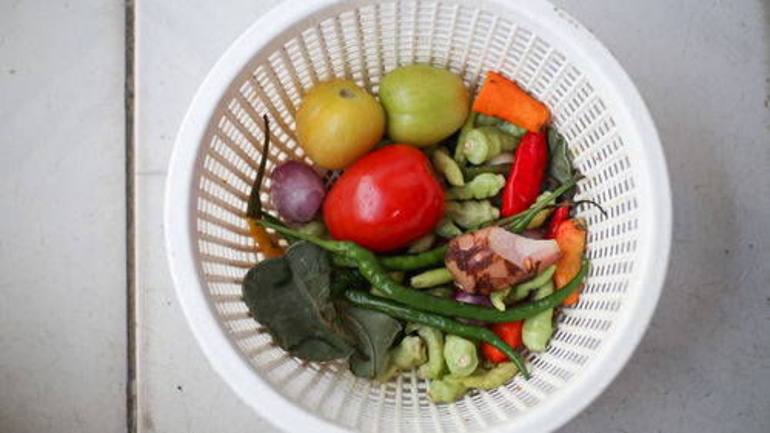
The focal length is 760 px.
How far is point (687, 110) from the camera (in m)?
0.456
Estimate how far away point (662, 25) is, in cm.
46.0
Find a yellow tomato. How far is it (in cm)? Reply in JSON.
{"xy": [339, 124], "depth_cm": 38.2}
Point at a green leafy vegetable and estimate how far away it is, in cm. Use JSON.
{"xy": [297, 302], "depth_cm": 38.2}
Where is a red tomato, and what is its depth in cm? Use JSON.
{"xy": [385, 199], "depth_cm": 37.9}
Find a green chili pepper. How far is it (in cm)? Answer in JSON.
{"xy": [433, 301], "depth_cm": 38.8}
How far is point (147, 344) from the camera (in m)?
0.479
